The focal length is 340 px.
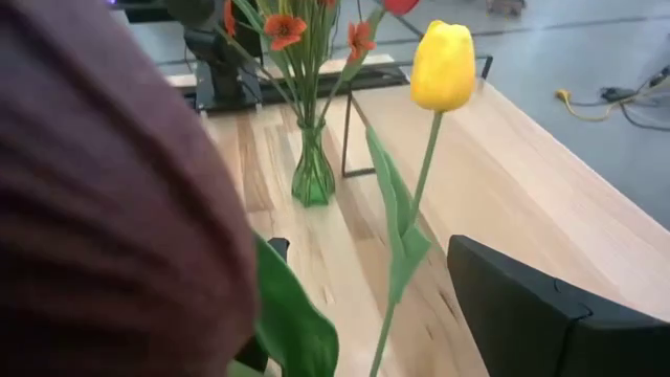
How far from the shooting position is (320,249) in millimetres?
444

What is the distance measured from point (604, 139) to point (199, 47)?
2.479 m

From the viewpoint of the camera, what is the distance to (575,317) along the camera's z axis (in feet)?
0.192

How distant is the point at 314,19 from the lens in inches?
12.62

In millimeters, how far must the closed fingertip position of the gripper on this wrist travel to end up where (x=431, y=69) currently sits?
120

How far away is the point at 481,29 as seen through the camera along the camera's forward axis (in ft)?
10.812

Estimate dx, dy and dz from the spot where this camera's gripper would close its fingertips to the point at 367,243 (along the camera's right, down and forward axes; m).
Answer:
(0.032, 0.053, 0.343)

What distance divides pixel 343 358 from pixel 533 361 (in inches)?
12.34

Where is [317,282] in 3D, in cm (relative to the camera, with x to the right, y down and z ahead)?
(-2.2, 11.1, 41.0)

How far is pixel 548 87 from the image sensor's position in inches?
102.19

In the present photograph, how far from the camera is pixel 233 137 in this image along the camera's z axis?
61.6 centimetres

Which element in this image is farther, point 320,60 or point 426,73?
point 320,60

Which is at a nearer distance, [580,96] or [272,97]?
[272,97]

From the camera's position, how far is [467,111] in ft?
1.365

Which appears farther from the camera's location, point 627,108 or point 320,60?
point 627,108

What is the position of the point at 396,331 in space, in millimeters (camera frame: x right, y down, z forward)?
(65, 154, 369)

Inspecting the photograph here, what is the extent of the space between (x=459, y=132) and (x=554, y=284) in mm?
335

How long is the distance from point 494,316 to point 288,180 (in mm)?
472

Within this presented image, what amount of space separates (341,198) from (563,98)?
266.0cm

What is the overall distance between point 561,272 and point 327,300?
23.7 centimetres

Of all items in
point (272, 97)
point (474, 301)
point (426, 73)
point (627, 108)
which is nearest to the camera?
point (474, 301)

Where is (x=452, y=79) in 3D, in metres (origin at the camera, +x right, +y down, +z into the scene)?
(0.063, -0.060, 0.182)

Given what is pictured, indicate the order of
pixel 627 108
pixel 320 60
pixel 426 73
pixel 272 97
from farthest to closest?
pixel 627 108, pixel 272 97, pixel 320 60, pixel 426 73

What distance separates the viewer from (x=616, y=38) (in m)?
3.266

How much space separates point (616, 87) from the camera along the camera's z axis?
2601 mm

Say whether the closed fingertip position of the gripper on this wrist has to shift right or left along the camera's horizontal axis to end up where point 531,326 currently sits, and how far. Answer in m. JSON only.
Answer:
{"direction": "right", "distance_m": 0.029}

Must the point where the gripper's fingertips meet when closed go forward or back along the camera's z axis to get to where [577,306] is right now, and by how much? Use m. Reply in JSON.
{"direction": "back", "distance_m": 0.047}
